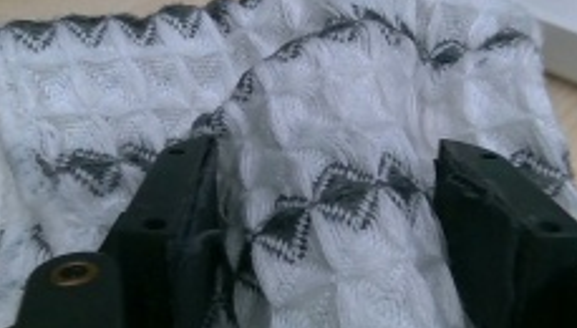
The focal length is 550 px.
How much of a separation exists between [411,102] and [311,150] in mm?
25

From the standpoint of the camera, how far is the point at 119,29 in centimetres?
10.8

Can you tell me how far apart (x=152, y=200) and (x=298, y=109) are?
2.7cm

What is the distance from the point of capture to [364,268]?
0.239ft

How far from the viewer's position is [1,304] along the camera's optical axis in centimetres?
8.5

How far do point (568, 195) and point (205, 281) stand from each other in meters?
0.06

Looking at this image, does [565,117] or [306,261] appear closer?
[306,261]

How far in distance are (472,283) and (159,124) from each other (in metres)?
0.06

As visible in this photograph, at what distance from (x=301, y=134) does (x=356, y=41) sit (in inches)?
0.83

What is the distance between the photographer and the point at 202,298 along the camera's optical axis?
3.21 inches

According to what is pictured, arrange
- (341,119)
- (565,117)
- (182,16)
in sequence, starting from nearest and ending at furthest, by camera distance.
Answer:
1. (341,119)
2. (182,16)
3. (565,117)

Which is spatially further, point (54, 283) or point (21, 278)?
point (21, 278)

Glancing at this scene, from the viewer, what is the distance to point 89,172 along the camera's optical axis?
0.09m

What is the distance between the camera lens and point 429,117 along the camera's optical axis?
0.10 m

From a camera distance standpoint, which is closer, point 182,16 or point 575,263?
point 575,263

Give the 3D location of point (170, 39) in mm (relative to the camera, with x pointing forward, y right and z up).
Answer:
(110, -24, 25)

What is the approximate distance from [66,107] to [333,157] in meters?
0.05

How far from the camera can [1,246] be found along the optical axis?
0.09 meters

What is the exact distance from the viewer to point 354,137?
0.08 m

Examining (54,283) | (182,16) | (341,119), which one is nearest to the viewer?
(54,283)

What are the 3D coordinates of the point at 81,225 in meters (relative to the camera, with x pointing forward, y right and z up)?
(0.091, -0.034, -0.010)

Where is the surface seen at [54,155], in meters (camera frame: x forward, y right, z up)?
(0.094, -0.041, 0.002)

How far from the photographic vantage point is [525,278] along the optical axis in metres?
0.07
